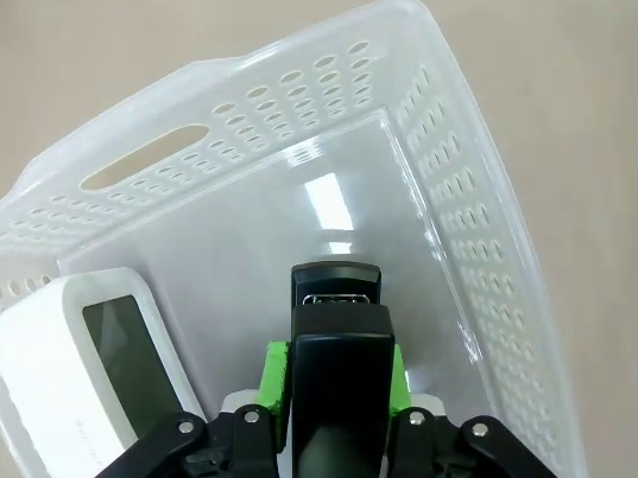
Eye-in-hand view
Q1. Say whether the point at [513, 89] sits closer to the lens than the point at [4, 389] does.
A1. no

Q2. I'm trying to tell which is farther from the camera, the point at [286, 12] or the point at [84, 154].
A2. the point at [286, 12]

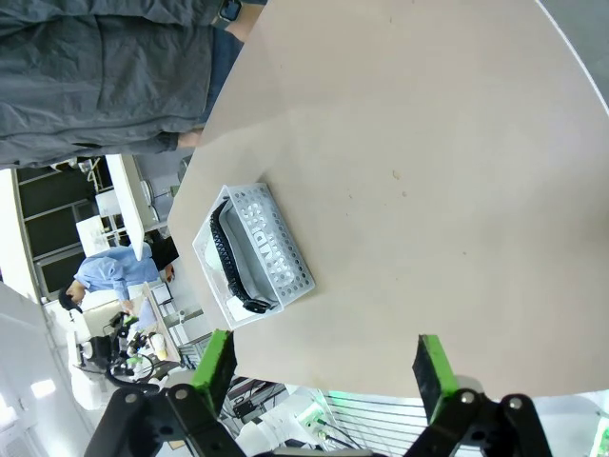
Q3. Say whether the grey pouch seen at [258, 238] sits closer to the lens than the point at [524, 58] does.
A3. no

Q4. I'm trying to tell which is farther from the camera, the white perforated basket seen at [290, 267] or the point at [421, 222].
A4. the white perforated basket seen at [290, 267]

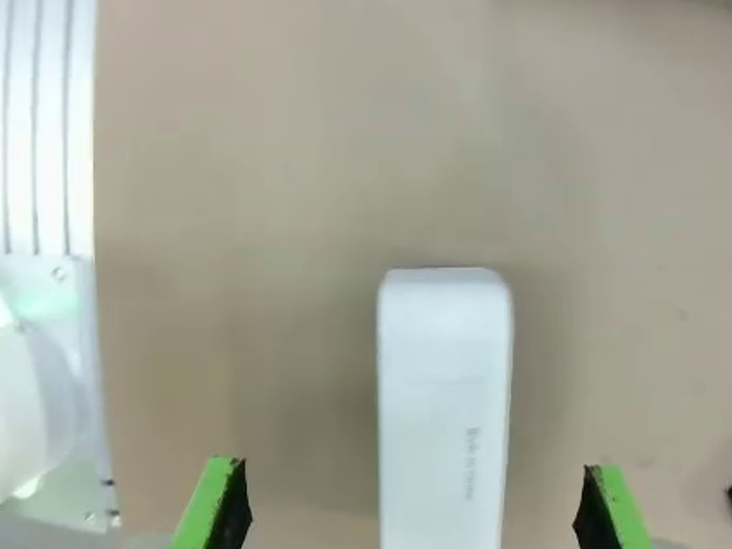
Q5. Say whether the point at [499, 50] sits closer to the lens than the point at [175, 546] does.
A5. no

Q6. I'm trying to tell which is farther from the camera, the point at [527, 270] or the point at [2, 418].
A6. the point at [2, 418]

